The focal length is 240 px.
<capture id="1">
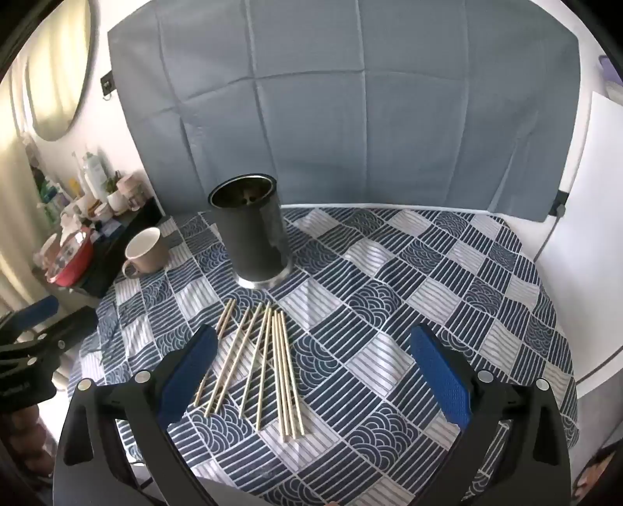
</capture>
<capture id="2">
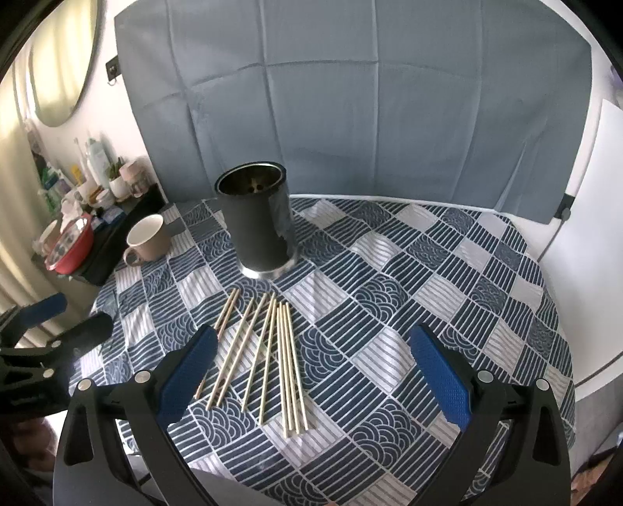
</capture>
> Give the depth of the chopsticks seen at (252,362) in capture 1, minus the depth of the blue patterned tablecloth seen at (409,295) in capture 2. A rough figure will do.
-5 centimeters
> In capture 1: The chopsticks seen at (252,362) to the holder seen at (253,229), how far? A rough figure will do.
19 centimeters
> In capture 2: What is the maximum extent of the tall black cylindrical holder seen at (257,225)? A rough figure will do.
20 centimeters
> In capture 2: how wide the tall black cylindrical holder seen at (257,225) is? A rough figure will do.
10 centimeters
